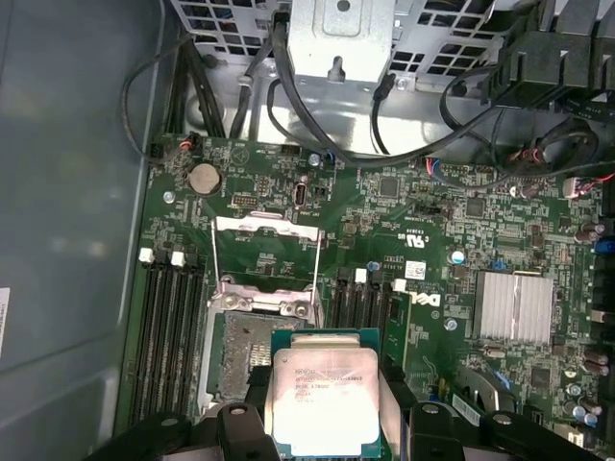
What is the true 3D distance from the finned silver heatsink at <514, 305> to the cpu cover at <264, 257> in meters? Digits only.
0.162
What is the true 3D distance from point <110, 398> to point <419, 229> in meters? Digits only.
0.230
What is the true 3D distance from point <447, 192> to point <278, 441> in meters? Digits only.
0.184
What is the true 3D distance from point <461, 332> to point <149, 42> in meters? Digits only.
0.276
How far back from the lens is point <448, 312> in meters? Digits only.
0.248
